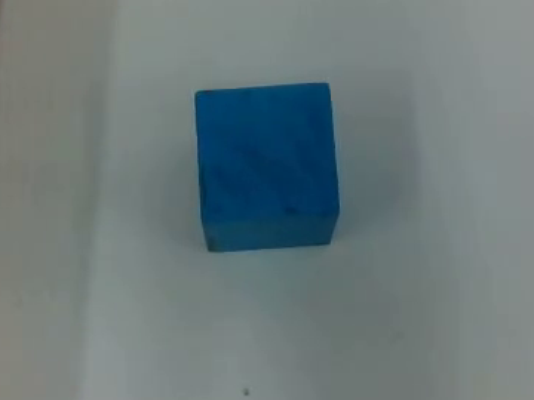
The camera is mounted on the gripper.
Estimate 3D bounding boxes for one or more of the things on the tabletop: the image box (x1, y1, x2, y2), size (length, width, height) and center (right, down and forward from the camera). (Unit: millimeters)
blue cube: [196, 83, 340, 252], [51, 48, 52], [0, -8, 348] mm

